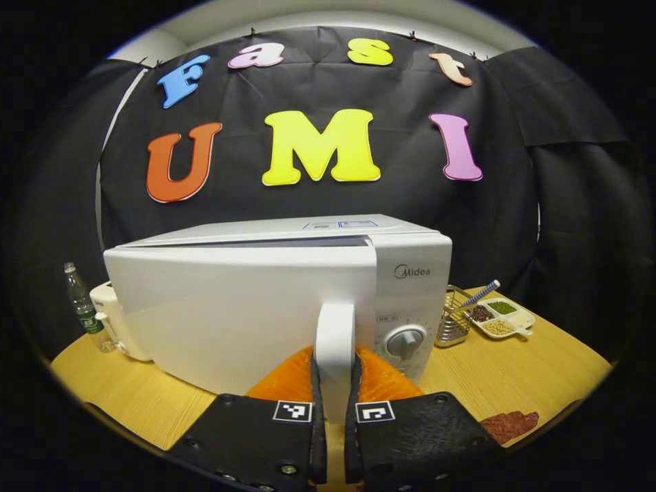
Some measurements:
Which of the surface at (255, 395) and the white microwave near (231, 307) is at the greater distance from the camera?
the white microwave near (231, 307)

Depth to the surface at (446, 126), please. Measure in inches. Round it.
23 inches

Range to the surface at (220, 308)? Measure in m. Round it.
0.15 metres

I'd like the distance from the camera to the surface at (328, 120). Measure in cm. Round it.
60 centimetres

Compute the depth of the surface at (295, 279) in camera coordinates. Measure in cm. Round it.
14 centimetres

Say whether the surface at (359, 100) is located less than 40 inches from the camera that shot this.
yep

